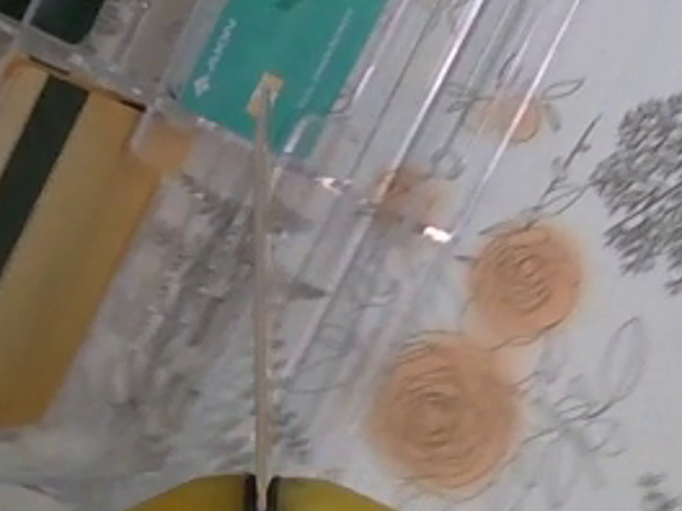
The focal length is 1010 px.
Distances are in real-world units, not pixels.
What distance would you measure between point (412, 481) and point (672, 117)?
0.114 meters

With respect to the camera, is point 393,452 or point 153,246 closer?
point 393,452

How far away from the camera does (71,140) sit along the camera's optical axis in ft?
0.722

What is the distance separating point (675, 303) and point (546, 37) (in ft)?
0.245

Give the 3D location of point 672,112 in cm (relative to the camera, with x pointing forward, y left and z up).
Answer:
(25.5, -8.1, 3.6)

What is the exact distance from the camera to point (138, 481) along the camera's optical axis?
30.0 centimetres

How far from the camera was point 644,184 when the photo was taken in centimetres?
25.6

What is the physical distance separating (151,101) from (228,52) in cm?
2.2

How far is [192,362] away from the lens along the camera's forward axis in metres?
0.296

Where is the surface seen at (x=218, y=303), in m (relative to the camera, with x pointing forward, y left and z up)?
(0.294, 0.036, -0.014)

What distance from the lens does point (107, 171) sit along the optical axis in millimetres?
230

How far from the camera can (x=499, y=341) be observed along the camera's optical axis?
26.6cm

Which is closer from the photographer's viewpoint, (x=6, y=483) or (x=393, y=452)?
(x=393, y=452)

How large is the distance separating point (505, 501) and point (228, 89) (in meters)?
0.124

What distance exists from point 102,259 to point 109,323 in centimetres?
7.1

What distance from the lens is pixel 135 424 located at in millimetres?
302

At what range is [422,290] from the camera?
274 mm

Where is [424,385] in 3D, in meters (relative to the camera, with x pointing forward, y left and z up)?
(0.272, -0.021, -0.034)

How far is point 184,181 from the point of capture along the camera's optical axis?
11.87 inches

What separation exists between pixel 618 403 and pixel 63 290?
0.137 m
